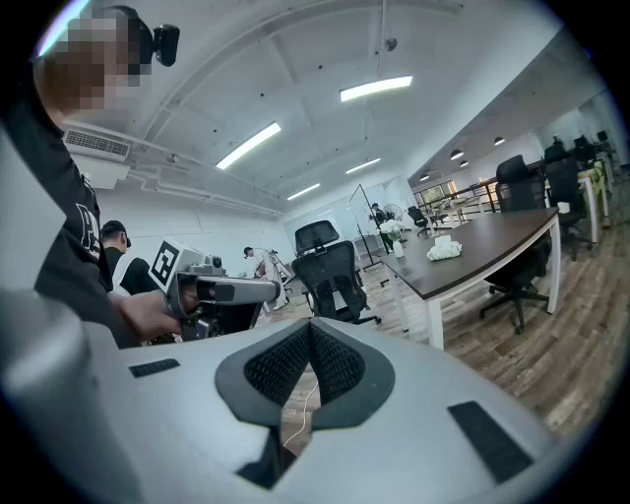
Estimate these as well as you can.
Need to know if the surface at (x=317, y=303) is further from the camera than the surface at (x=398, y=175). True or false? False
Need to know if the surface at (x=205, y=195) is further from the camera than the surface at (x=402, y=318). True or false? True
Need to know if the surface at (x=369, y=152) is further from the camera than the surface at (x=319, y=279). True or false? True
